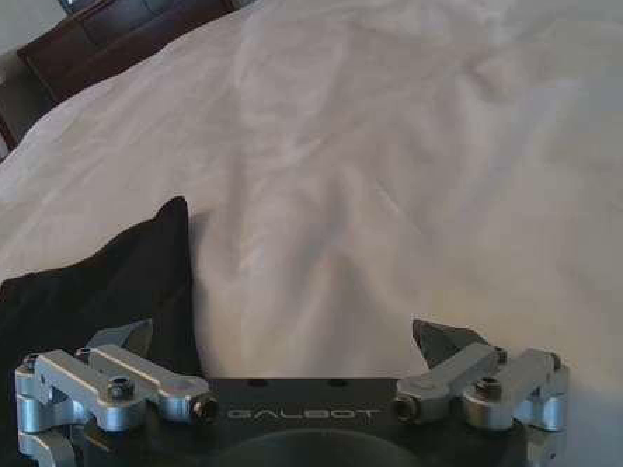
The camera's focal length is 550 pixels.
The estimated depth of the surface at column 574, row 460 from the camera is 0.169 meters.
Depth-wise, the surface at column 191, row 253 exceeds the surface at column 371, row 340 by 0.135 meters.
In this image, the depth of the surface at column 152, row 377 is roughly 0.130 meters.
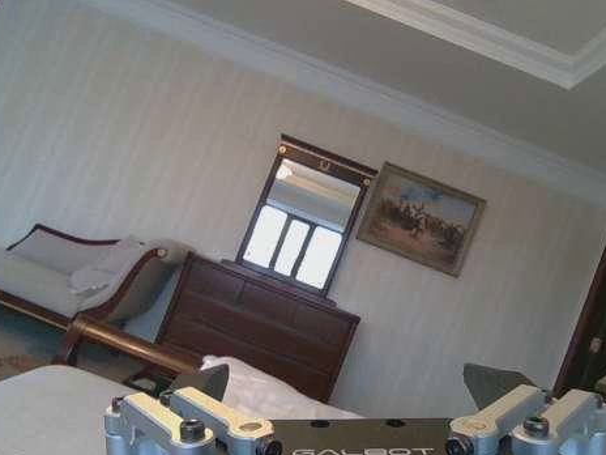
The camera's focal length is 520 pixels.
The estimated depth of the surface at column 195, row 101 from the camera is 3.852 meters.
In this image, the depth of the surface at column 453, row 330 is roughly 3.685 meters.
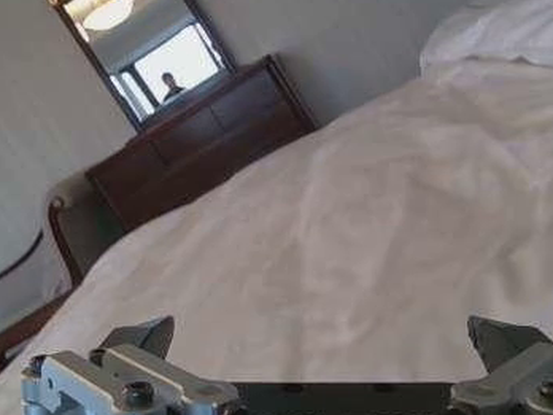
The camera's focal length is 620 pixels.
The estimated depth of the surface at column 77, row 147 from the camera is 3.760 meters.
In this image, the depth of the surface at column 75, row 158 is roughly 3.779 meters.
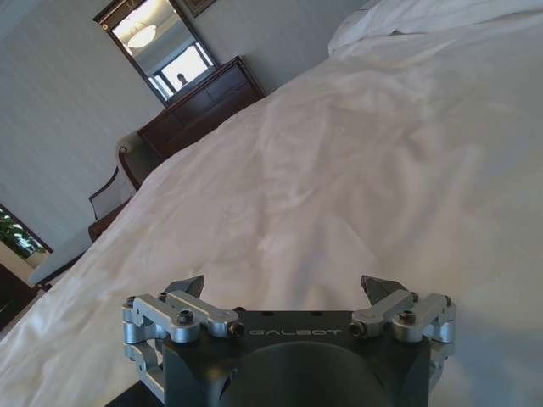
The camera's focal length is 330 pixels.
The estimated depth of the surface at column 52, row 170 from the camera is 3.710 meters.
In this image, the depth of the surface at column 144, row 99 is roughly 3.397 meters.
